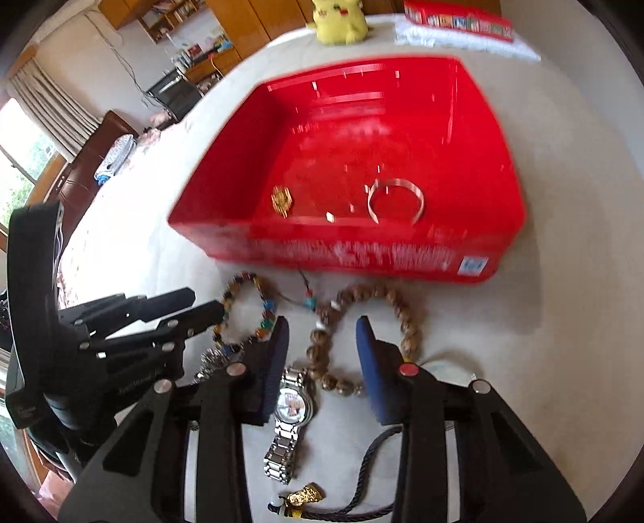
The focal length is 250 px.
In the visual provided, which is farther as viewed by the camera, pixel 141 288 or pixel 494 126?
pixel 141 288

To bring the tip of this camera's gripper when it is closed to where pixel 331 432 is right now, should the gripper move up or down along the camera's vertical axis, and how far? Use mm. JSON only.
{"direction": "down", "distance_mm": 73}

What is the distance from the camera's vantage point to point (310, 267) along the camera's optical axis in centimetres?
17.8

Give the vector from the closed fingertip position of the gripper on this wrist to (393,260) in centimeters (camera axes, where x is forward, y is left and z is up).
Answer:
(0.9, -3.9, 3.8)

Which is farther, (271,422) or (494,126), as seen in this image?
(271,422)

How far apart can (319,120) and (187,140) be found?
0.307 m

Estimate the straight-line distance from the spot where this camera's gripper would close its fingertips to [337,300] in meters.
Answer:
0.041

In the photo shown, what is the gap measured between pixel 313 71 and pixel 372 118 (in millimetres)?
93

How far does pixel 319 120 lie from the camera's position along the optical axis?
276mm

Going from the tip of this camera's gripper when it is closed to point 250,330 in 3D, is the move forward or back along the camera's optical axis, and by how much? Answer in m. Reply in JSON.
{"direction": "forward", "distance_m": 0.056}

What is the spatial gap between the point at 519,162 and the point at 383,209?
0.154m

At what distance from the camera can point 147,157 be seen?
140.0cm

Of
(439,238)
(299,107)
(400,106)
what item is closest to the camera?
(439,238)

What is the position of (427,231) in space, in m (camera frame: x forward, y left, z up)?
(0.104, -0.047, 0.015)

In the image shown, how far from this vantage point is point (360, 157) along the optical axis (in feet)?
0.741

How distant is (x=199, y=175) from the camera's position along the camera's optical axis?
202 mm

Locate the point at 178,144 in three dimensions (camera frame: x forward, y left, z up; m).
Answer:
(0.414, 0.307, 0.254)

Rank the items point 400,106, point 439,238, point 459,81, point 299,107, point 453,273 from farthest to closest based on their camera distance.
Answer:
point 299,107, point 400,106, point 459,81, point 453,273, point 439,238

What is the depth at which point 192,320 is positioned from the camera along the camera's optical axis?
14.2cm

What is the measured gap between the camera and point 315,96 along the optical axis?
0.261 metres

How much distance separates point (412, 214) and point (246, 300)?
0.497 feet

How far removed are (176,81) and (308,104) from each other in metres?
2.168

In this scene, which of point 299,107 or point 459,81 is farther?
point 299,107

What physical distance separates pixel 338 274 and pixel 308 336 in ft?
0.164

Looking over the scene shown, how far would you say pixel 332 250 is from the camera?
0.475 ft

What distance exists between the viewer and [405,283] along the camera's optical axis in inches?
6.40

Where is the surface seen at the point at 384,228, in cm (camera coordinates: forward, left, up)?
(11.1, -2.8, 1.7)
